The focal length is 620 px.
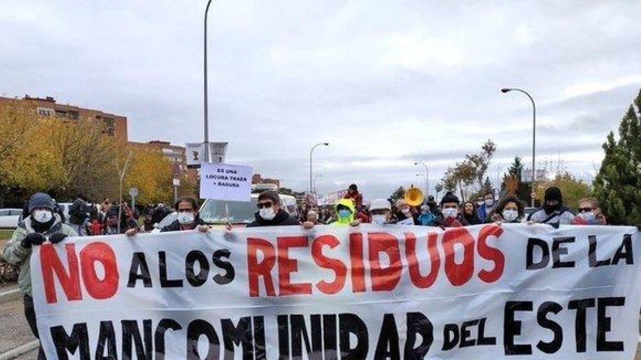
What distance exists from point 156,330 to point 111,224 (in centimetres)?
1474

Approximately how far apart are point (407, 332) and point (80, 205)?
27.1 feet

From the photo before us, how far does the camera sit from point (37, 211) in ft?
17.3

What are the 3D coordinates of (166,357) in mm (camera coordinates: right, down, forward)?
(-1228, 1414, 4953)

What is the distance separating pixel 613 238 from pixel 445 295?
1522 millimetres

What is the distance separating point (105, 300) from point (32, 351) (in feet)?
6.59

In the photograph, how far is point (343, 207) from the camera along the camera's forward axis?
644cm

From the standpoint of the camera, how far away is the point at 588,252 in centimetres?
523

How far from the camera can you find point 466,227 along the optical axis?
17.4 feet

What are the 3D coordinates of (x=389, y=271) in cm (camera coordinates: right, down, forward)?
(58, 77, 519)

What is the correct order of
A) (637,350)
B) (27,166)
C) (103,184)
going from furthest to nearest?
1. (103,184)
2. (27,166)
3. (637,350)

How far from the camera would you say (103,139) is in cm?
5569

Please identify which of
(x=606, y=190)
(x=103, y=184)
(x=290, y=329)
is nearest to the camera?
(x=290, y=329)

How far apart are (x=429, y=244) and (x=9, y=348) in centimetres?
455

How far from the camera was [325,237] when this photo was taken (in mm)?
5234

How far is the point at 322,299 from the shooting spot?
5066 mm

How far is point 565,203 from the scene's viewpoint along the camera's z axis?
42969 millimetres

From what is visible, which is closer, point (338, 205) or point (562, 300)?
point (562, 300)

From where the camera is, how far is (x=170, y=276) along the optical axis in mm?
5148

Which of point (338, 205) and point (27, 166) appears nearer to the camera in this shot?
point (338, 205)

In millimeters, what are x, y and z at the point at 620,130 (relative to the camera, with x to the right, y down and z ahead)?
(9543, -1561, 19734)

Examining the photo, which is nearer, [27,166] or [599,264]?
[599,264]

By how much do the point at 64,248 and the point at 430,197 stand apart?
10847 millimetres
